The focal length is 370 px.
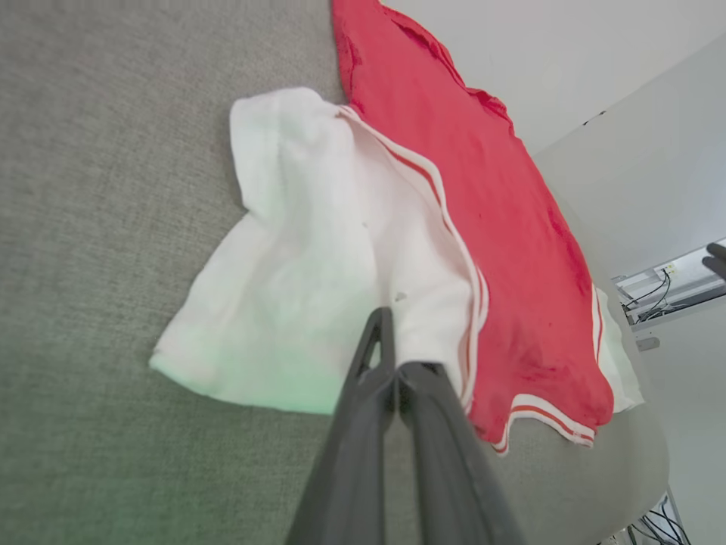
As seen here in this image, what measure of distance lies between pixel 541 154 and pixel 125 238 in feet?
2.679

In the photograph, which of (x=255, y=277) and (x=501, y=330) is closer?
(x=255, y=277)

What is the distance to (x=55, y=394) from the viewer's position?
10.5cm

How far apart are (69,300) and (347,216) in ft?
0.299

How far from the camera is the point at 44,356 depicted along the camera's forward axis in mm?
106

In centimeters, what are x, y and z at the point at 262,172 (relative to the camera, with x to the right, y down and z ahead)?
(-4.1, -4.1, 15.6)

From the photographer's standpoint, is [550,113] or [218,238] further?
[550,113]

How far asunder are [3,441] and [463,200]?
245 mm

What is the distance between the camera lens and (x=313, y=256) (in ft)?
0.476

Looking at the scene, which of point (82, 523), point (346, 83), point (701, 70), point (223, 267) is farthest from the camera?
point (701, 70)

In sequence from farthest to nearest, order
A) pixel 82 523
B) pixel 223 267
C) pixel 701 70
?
1. pixel 701 70
2. pixel 223 267
3. pixel 82 523

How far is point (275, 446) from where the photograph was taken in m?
0.137

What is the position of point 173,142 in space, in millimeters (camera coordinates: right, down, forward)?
(-69, -47, 139)

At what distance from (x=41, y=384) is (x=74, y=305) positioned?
0.072 ft

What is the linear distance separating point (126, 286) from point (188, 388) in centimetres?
3.7

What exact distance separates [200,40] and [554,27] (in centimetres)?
56.8

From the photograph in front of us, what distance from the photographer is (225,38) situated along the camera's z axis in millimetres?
170

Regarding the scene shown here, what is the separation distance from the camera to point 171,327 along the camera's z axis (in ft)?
0.402

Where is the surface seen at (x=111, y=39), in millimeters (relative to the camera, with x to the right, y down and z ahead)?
(-91, -84, 137)

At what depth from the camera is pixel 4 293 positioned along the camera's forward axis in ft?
0.339

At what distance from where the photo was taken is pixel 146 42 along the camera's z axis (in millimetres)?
145

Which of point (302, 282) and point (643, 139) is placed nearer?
point (302, 282)

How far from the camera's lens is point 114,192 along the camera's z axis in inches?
4.89
